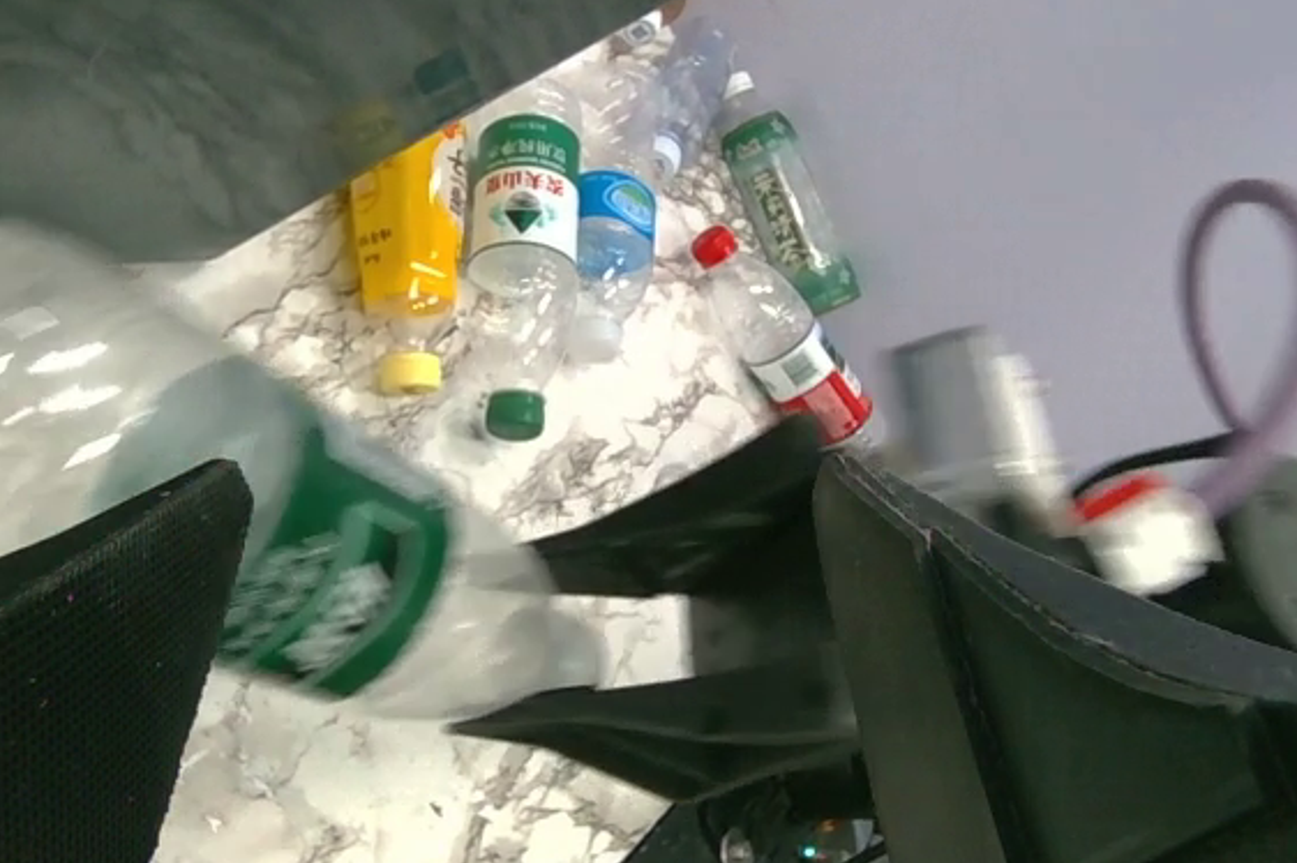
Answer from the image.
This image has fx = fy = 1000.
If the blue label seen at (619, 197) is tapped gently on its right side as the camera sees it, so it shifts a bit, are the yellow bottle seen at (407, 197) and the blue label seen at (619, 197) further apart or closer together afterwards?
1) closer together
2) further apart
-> 1
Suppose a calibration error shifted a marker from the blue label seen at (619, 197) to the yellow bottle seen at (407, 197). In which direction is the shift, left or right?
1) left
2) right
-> 1
